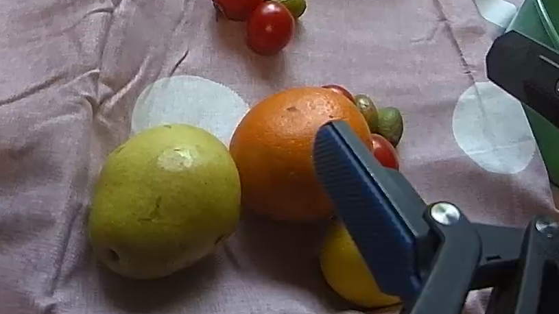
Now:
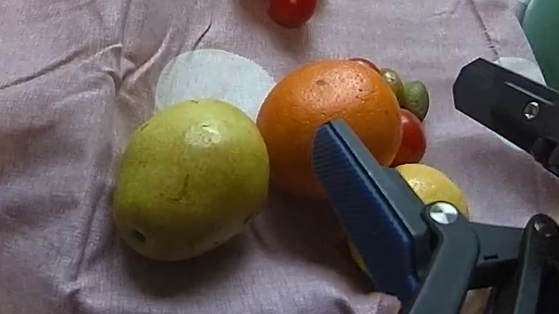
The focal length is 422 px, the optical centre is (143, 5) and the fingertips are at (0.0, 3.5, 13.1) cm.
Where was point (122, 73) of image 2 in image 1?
[99, 98]
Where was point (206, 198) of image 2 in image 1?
[177, 219]
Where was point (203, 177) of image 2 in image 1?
[175, 199]
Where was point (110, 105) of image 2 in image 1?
[87, 129]
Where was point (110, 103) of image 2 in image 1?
[87, 126]
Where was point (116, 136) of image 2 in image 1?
[93, 158]
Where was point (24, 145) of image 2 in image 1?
[4, 165]
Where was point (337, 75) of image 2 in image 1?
[308, 102]
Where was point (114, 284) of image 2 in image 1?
[90, 299]
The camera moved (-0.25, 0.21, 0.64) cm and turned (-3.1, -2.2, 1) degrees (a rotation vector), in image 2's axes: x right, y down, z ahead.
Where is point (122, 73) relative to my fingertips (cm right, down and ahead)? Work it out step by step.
Match in image 1: (99, 98)
Lens distortion: small
With the camera's turn undone = (99, 98) rotated by (3.1, 2.2, -1) degrees = (117, 75)
Shift in x = 117 - 122 = -5 px, too small to triangulate
Depth by eye: about 17.7 cm
Right of the camera = (x - centre x) * depth / focal length = (122 - 143) * 17.7 / 422 = -0.9 cm
Down from the camera = (y - centre y) * depth / focal length = (73 - 5) * 17.7 / 422 = 2.9 cm
Offset = (right, down, depth) - fingertips = (-0.9, 2.9, 17.7) - (0.0, 3.5, 13.1) = (-0.9, -0.6, 4.6) cm
Between the fingers? no
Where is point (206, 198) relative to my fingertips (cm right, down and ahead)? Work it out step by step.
Match in image 1: (177, 219)
Lens distortion: too large to triangulate
Depth by eye: about 11.7 cm
Right of the camera: about 1.9 cm
Down from the camera: about 5.8 cm
Offset = (right, down, depth) - fingertips = (1.9, 5.8, 11.7) - (0.0, 3.5, 13.1) = (1.9, 2.3, -1.4) cm
Between the fingers? no
